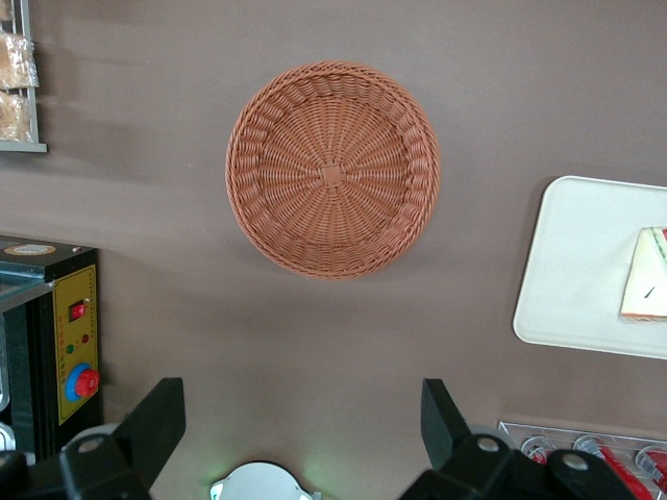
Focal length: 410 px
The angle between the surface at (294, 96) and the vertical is 31°.
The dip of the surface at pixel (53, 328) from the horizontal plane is 81°.
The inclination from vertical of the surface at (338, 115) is 89°.
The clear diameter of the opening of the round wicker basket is 274 mm.
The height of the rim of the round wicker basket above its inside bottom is 44 mm.
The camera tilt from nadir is 13°.
